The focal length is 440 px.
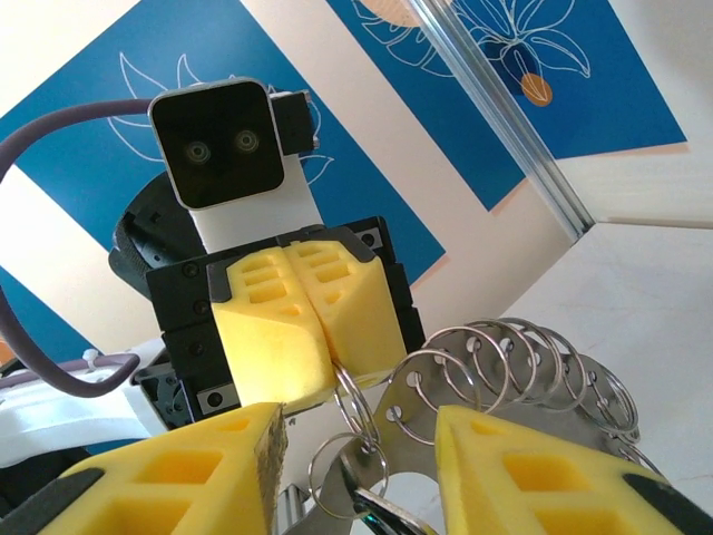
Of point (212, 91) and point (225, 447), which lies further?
point (212, 91)

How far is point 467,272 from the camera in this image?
0.807 m

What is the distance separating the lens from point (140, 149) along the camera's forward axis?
2.181ft

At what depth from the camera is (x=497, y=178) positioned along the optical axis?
0.795m

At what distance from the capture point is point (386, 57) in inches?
28.44

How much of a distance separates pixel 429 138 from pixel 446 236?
174 mm

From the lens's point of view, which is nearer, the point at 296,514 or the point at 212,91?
the point at 212,91

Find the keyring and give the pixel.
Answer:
(523, 362)

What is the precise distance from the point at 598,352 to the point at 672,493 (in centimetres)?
56.2

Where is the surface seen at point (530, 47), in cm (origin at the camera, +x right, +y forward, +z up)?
(25.6, 62.9, 31.9)

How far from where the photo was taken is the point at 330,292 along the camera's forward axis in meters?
0.117

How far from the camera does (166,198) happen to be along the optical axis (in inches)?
9.28

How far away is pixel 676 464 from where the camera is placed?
1.282 ft

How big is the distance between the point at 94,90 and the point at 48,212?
7.61 inches

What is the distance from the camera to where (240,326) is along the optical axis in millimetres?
112

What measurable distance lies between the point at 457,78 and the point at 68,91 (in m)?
0.611

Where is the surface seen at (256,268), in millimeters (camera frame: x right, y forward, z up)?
(-32, 145, 0)

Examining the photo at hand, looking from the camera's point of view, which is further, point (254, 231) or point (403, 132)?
point (403, 132)
